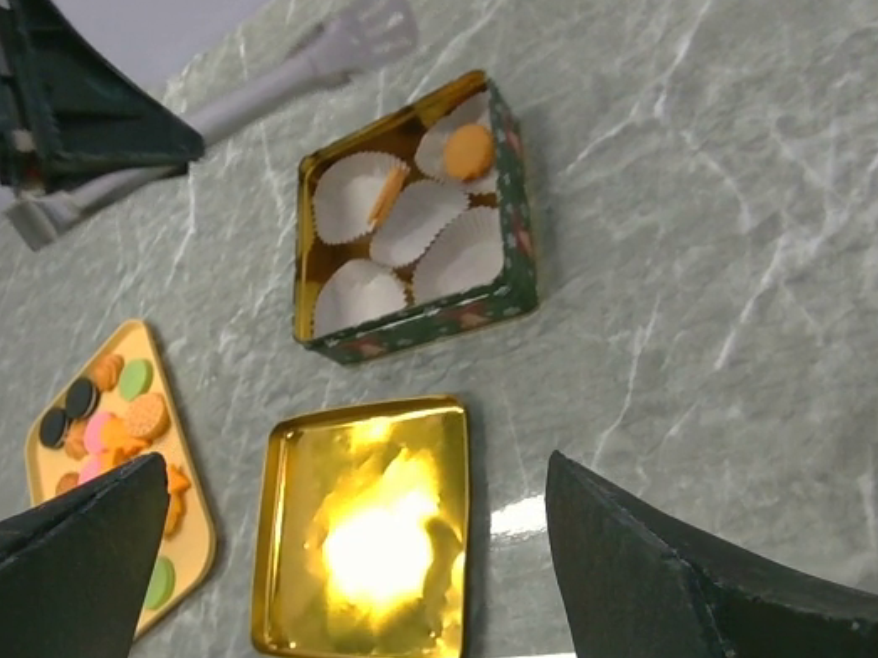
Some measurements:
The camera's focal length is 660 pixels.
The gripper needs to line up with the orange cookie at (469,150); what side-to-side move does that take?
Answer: 70 mm right
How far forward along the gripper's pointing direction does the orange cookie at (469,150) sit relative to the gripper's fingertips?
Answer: 360 mm
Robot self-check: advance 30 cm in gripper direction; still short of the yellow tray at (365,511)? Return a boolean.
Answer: false
